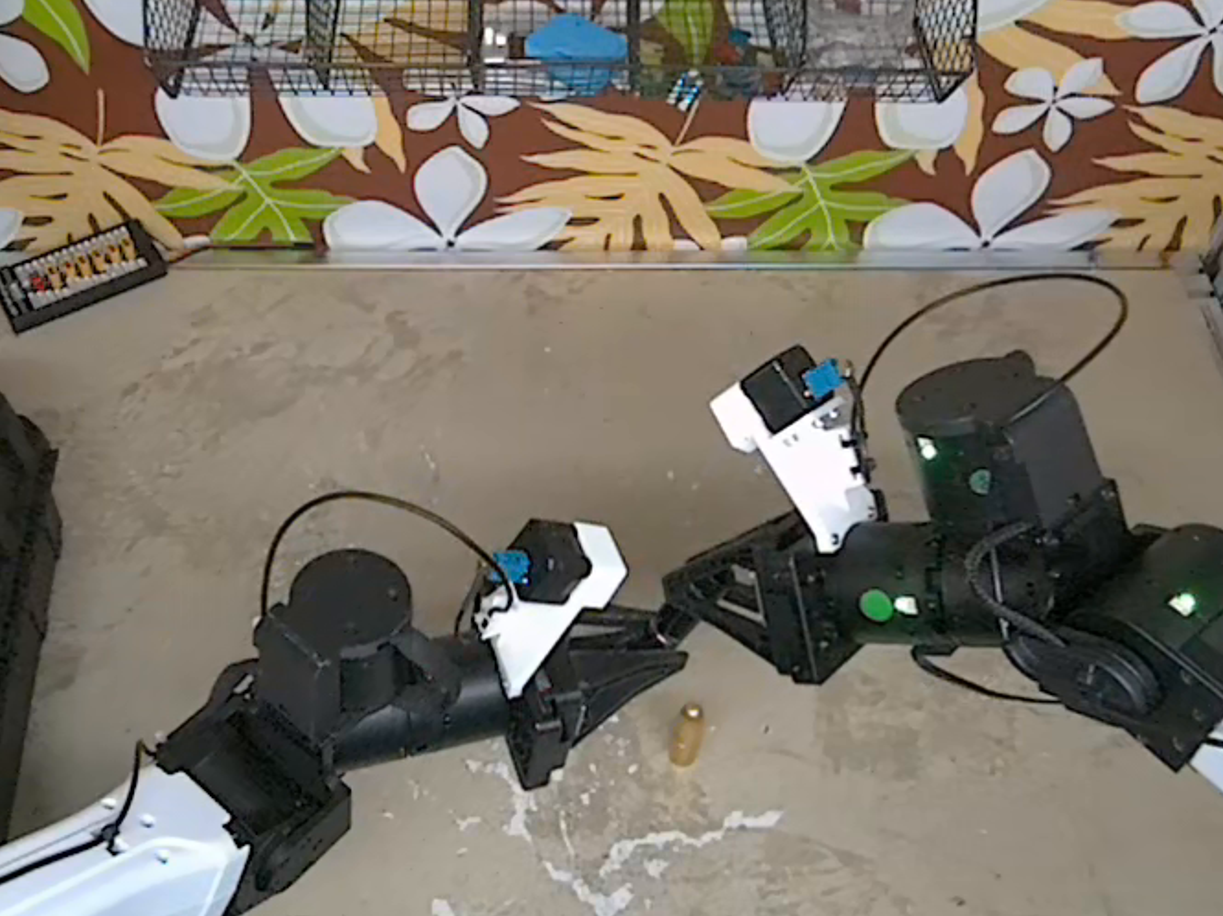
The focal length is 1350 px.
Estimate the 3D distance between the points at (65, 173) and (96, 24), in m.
0.171
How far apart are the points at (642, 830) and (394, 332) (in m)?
0.486
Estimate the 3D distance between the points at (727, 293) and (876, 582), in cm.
63.6
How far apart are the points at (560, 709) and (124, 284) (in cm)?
70.9
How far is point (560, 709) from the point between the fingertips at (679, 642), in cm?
9.6
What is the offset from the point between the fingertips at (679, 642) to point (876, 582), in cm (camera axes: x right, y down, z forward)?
7.4, -5.0, -12.2
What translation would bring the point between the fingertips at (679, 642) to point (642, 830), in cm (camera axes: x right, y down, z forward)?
-0.3, 15.8, 17.7
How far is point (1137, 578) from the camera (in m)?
0.522
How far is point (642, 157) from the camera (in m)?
1.183
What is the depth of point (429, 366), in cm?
116.2
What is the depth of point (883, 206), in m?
1.227
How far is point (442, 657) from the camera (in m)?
0.676
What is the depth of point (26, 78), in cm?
111.4
